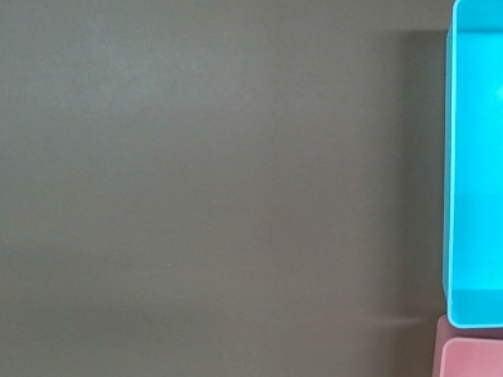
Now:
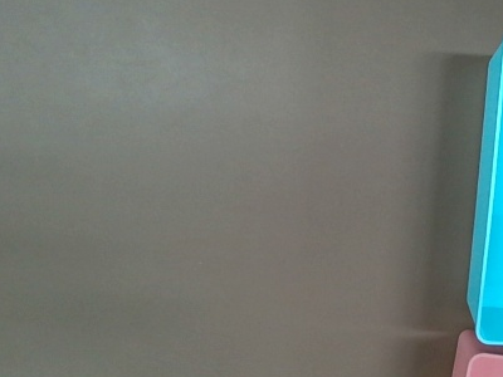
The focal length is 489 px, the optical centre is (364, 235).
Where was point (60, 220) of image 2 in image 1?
[24, 230]
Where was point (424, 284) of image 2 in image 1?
[397, 270]
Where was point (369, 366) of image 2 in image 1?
[347, 357]
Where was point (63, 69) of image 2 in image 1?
[11, 76]
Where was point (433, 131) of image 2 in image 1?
[394, 112]
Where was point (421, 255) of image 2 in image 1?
[392, 241]
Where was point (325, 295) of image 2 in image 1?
[297, 289]
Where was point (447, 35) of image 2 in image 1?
[400, 12]
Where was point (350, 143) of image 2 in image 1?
[309, 131]
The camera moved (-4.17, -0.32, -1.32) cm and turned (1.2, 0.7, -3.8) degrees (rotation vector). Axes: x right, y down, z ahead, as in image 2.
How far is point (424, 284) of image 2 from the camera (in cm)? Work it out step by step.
In image 1: (397, 270)
Lens distortion: small
Corrected for the turn = (397, 270) rotated by (-1.2, -0.7, 3.8) degrees = (388, 282)
Disparity in x = 388 - 424 = -36 px
Pixels from centre = 388 - 364 = 24 px
Depth = (focal length * move right - pixels from centre * move ahead) / disparity = (489 * (-4.17) - 24 * (-1.32)) / (-36) = (-2039.13 - (-31.68)) / (-36) = -2007.45 / (-36) = 55.8 cm
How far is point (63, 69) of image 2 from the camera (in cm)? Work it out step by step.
In image 1: (11, 76)
Lens distortion: small
Corrected for the turn = (11, 76) rotated by (-1.2, -0.7, 3.8) degrees = (15, 63)
Disparity in x = 15 - 63 = -48 px
Pixels from centre = 15 - 364 = -349 px
Depth = (focal length * move right - pixels from centre * move ahead) / disparity = (489 * (-4.17) - (-349) * (-1.32)) / (-48) = (-2039.13 - 460.68) / (-48) = -2499.81 / (-48) = 52.1 cm
